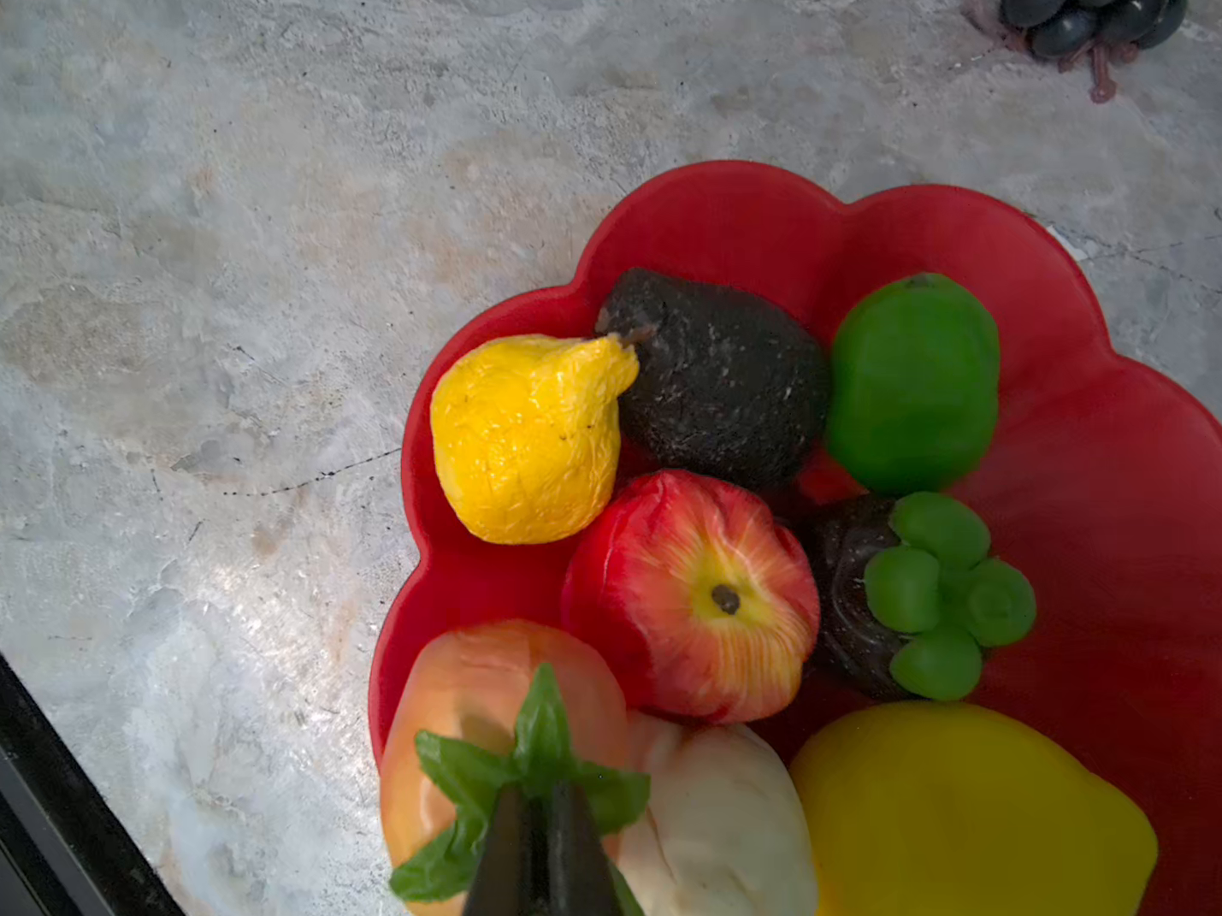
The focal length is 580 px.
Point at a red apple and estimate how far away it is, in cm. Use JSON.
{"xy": [688, 601], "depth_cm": 14.3}
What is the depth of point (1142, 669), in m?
0.173
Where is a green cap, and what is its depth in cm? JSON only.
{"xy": [939, 591], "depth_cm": 14.9}
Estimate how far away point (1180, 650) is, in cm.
16.7
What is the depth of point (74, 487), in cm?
21.6
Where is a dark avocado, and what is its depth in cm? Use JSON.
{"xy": [717, 379], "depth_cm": 15.8}
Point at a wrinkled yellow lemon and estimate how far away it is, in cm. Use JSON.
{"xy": [524, 441], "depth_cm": 13.8}
